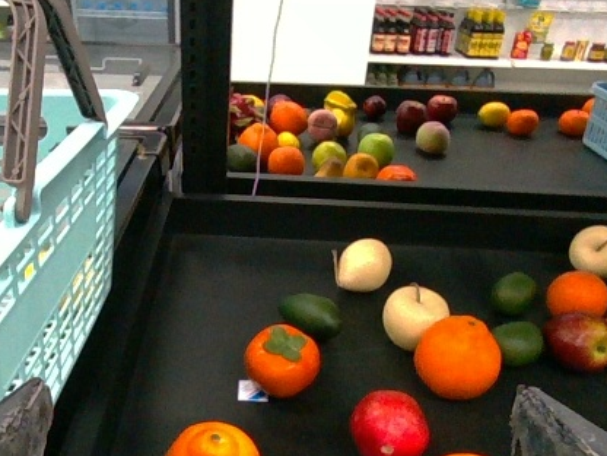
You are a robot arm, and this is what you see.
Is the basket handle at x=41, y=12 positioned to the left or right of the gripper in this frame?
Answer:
left
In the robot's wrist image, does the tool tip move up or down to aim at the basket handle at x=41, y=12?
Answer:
up
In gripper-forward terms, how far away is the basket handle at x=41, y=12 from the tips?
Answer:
about 9.5 in
